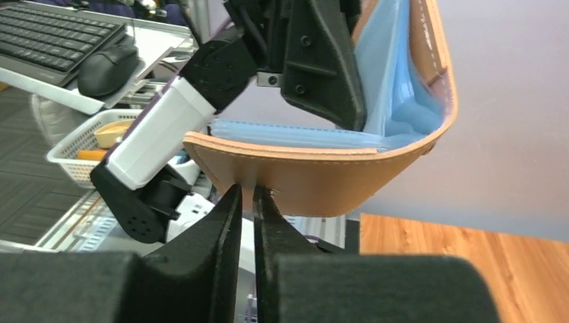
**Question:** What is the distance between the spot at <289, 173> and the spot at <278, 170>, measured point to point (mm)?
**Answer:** About 4 mm

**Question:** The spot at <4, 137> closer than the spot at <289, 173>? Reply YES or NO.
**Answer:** NO

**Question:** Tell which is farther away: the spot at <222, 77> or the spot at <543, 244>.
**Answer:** The spot at <543, 244>

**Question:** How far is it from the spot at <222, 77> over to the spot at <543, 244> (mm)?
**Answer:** About 714 mm

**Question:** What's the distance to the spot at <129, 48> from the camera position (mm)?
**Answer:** About 470 mm

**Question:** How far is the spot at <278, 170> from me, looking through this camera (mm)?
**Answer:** About 113 mm

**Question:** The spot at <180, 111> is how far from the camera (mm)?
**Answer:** About 362 mm

